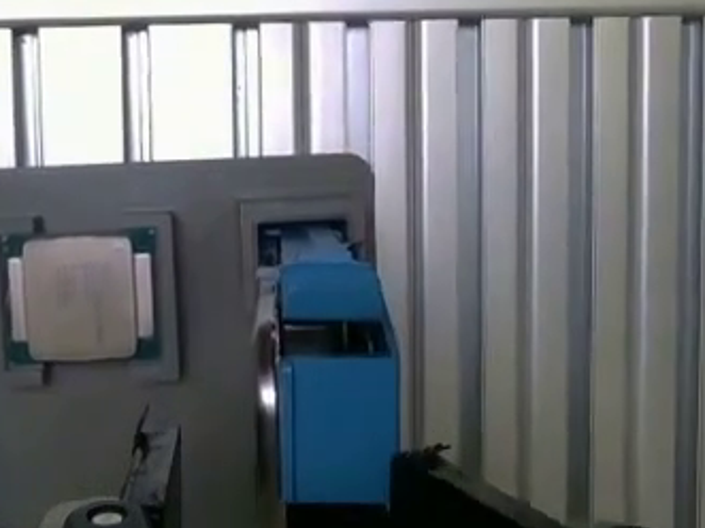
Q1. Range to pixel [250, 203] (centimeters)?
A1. Around 28.5 centimeters.

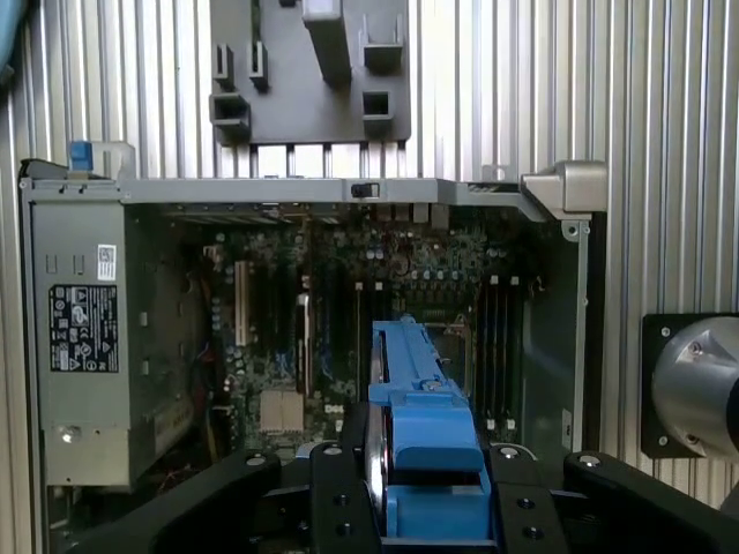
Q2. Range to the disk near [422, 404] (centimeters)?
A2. Around 10.5 centimeters.

